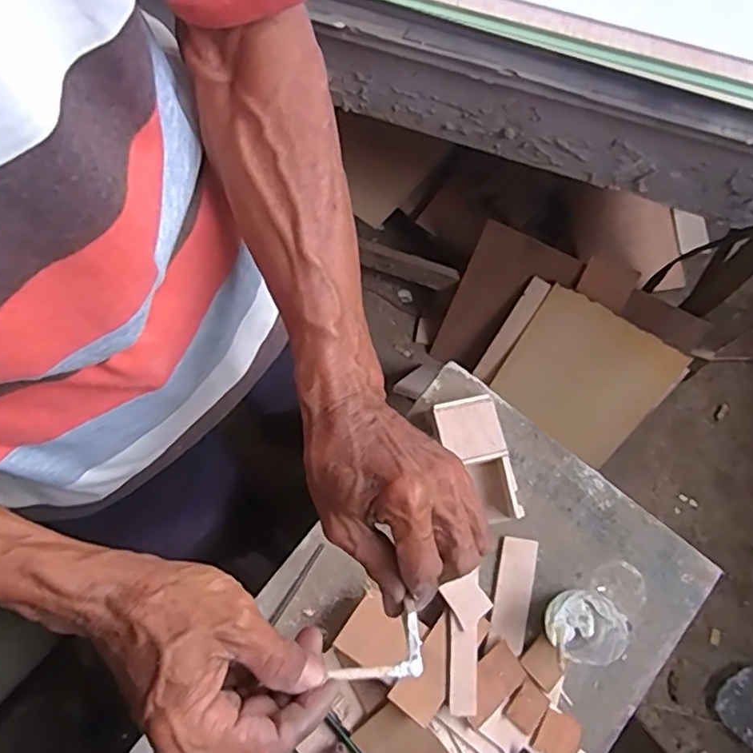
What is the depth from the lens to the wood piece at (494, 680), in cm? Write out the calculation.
Edge pixels: (522, 666), (468, 720)
Physical size across the line of sight ~ 7.0 cm
Size in the image = sqrt((522 - 468)**2 + (720 - 666)**2) = 76 px
Focal length ~ 620 px
Depth = focal length * physical size / size in the image = 620 * 7.0 / 76 = 57.1 cm
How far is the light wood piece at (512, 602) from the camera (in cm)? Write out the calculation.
Edge pixels: (526, 538), (511, 651)
Physical size across the line of sight ~ 11.2 cm
Size in the image = sqrt((526 - 511)**2 + (651 - 538)**2) = 114 px
Depth = focal length * physical size / size in the image = 620 * 11.2 / 114 = 60.9 cm
